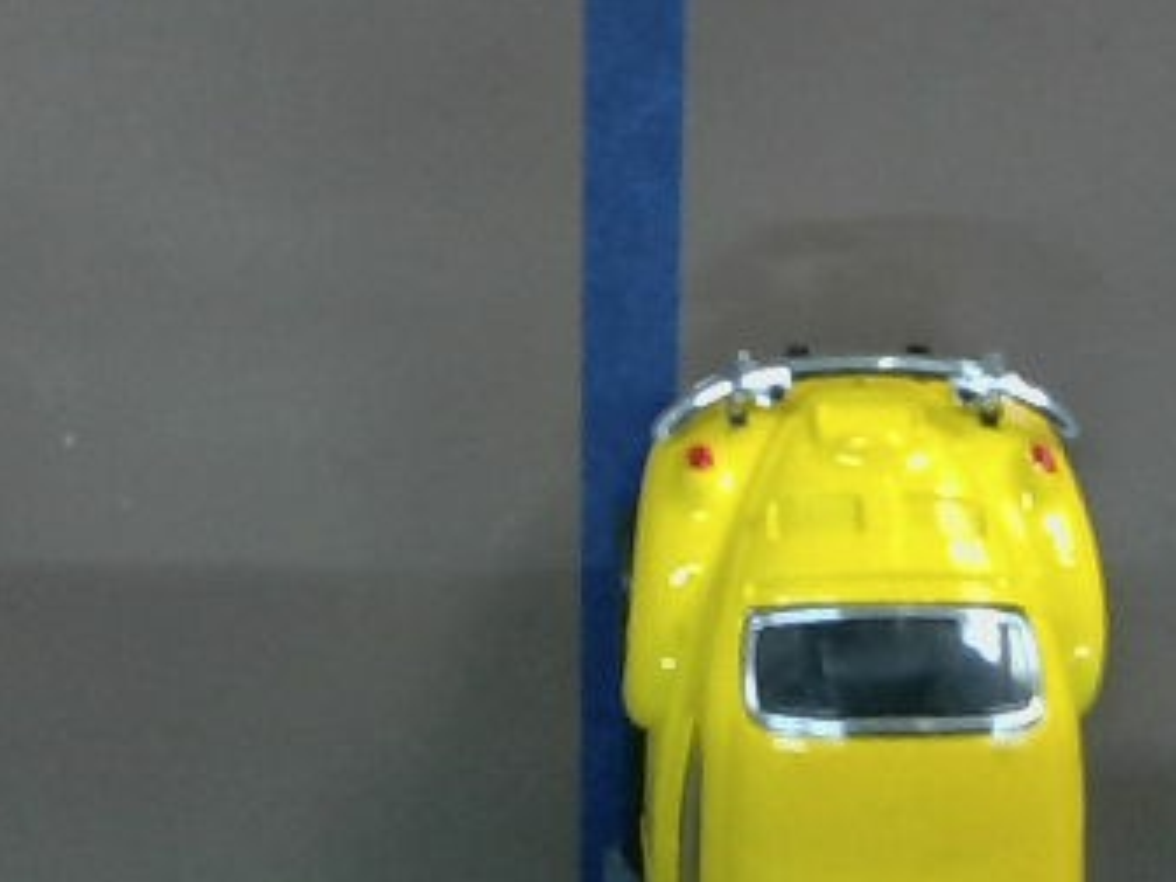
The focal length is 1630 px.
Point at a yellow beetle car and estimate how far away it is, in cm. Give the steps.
Position in the image: (869, 589)
Endpoints: (646, 771), (1080, 778)
Apparent span = sqrt((1080 - 646)^2 + (778 - 771)^2) = 434 px
Physical span: about 3.8 cm
Distance from the camera = focal length * physical span / apparent span = 1630 * 3.8 / 434 = 14.3 cm
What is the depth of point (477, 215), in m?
0.160
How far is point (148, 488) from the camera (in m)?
0.166
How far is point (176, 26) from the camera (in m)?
0.155
